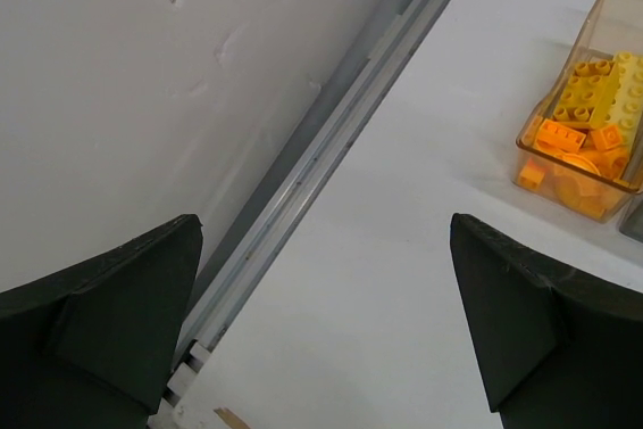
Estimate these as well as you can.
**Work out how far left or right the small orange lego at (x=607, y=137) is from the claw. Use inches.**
right: 8.1 inches

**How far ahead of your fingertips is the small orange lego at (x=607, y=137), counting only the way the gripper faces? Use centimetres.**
14.7 centimetres

